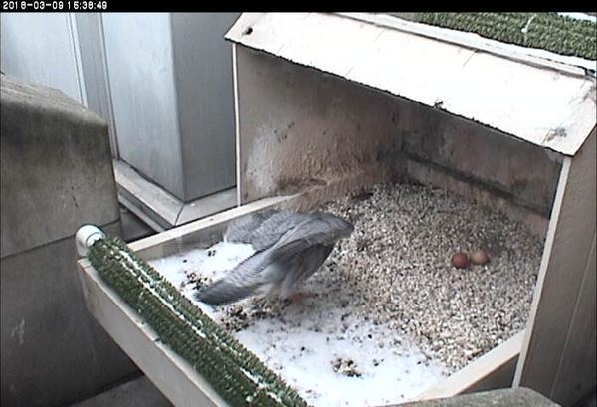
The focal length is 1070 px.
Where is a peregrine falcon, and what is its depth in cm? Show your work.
Pixel: (276, 254)
Edges: (196, 298), (339, 218)
Apparent span = sqrt((339 - 196)**2 + (298 - 218)**2) = 164 px
True span ~ 36.0 cm
Distance from the camera = focal length * true span / apparent span = 1070 * 36.0 / 164 = 234.9 cm
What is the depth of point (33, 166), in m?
2.542
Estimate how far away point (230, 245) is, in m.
2.593
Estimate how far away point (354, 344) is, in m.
2.322
